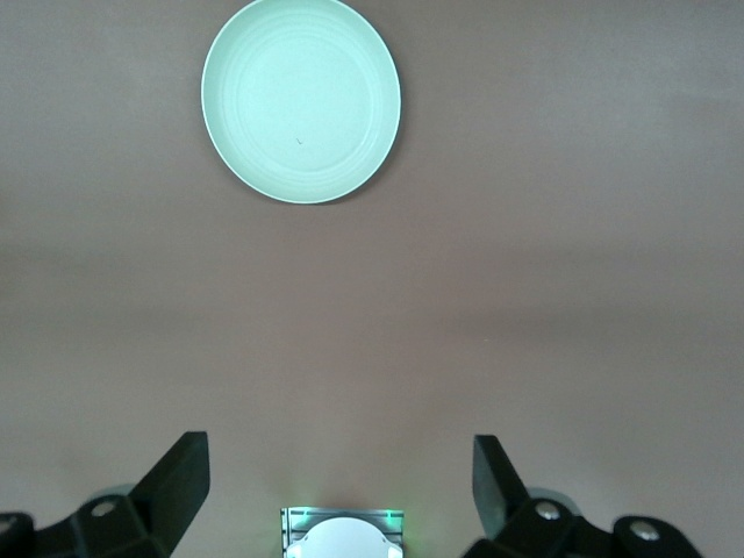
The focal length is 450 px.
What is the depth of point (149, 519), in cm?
11.3
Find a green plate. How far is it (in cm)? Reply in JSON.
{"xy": [300, 86], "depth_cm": 52.3}
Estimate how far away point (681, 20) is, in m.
0.505
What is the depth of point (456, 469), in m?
0.688
